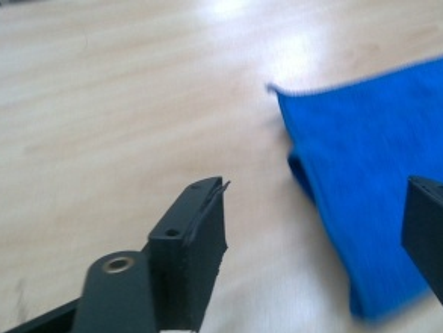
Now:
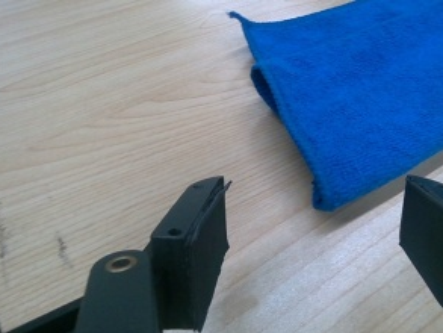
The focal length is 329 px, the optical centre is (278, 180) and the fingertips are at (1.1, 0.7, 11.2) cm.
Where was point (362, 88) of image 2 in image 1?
[397, 177]
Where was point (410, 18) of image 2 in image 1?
out of view
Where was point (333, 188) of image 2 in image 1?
[371, 295]
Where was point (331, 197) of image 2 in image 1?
[371, 305]
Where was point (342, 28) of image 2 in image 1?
[376, 101]
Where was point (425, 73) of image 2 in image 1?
out of view
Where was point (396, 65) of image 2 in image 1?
[432, 153]
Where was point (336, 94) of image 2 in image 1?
[372, 182]
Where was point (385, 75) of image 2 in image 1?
[421, 163]
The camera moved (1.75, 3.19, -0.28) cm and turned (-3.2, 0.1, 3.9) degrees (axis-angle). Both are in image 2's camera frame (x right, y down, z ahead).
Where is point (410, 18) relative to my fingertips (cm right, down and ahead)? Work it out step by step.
Match in image 1: out of view, so can't triangulate
Depth by eye: about 21.6 cm
Right of the camera: about 8.8 cm
Down from the camera: about -10.8 cm
From the fingertips = (right, down, depth) - fingertips = (8.8, -10.8, 21.6) - (1.1, 0.7, 11.2) = (7.7, -11.5, 10.4) cm
Would closing now pinch that exact spot? no
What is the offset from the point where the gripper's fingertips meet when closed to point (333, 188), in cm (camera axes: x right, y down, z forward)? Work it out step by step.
Match in image 1: (371, 295)
Lens distortion: small
With the camera's turn undone = (371, 295) rotated by (3.2, -0.1, -3.9) degrees = (376, 268)
Parallax in y = 268 - 188 = 80 px
Pixels from centre = 268 - 180 = 88 px
Depth = (focal length * move down - pixels from centre * move ahead) / parallax = (329 * 3.19 - 88 * (-0.28)) / 80 = (1049.51 - (-24.64)) / 80 = 1074.15 / 80 = 13.4 cm
Right of the camera = (x - centre x) * depth / focal length = (333 - 278) * 13.4 / 329 = 2.2 cm
Down from the camera = (y - centre y) * depth / focal length = (188 - 180) * 13.4 / 329 = 0.3 cm
From the fingertips = (right, down, depth) - fingertips = (2.2, 0.3, 13.4) - (1.1, 0.7, 11.2) = (1.1, -0.4, 2.2) cm
Would closing now pinch that exact spot? no
